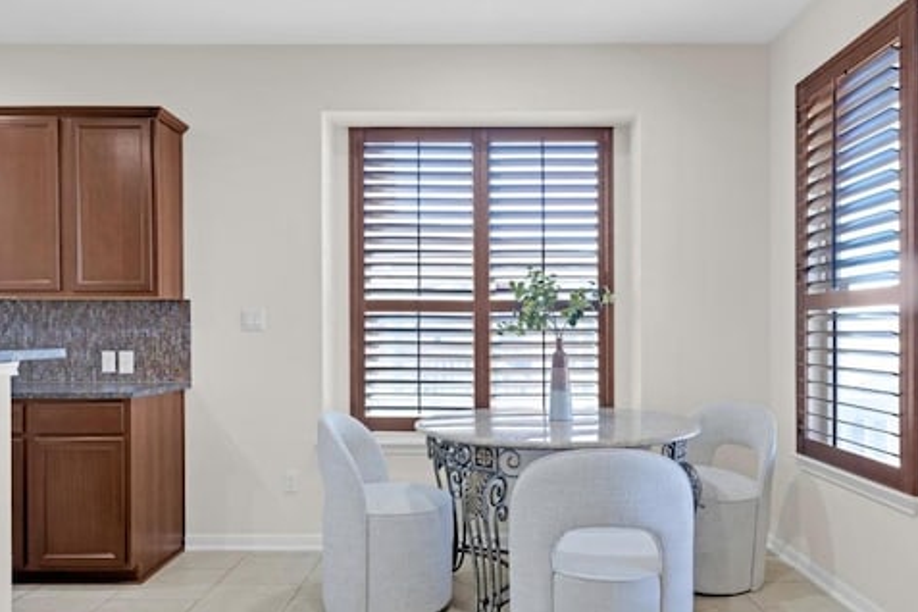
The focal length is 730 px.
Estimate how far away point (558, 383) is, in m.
3.262
